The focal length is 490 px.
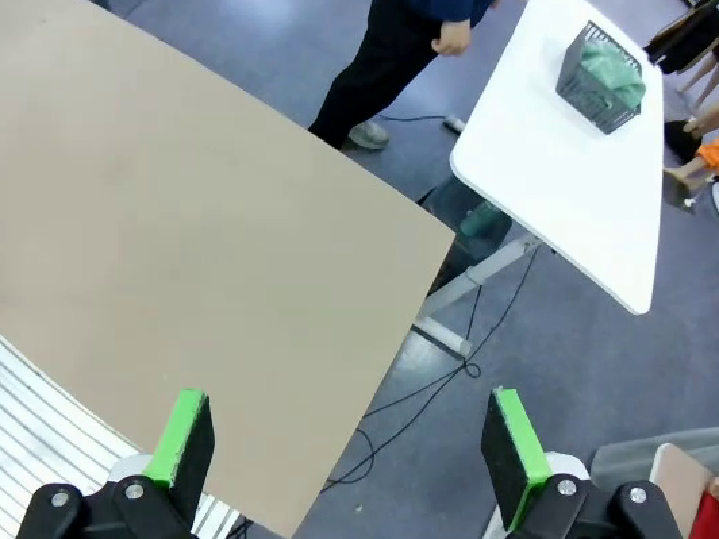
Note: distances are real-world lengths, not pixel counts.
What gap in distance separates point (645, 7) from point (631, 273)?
4.707 m

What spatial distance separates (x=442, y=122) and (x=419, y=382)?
1.237 meters

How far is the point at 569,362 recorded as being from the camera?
1.995 meters

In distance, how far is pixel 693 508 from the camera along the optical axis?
3.305 ft

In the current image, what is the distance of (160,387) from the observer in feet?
2.075

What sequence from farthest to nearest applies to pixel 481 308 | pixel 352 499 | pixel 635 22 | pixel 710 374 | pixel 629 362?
pixel 635 22 → pixel 710 374 → pixel 629 362 → pixel 481 308 → pixel 352 499

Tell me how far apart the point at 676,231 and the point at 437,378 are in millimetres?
2043

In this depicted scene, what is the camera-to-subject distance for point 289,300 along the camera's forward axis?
0.743m

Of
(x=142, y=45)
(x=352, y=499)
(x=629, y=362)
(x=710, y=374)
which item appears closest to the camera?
(x=142, y=45)

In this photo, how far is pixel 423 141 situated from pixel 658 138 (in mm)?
1081

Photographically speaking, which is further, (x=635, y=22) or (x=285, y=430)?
(x=635, y=22)

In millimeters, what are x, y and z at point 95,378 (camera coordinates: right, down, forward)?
(-367, 153, 604)

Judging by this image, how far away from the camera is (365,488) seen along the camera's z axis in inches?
60.52

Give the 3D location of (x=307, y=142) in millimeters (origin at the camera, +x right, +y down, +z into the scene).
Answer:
(-92, -229, 860)

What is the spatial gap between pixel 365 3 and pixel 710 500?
2.698 metres

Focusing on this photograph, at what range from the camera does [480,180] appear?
0.978 metres

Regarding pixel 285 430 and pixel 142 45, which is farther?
pixel 142 45

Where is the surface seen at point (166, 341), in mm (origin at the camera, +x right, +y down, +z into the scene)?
(-274, 102, 658)

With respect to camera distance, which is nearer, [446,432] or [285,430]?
[285,430]

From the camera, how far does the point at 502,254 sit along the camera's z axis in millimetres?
1269

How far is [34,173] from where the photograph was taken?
0.669 metres

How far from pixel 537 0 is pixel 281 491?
5.154ft

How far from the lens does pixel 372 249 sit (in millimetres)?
822
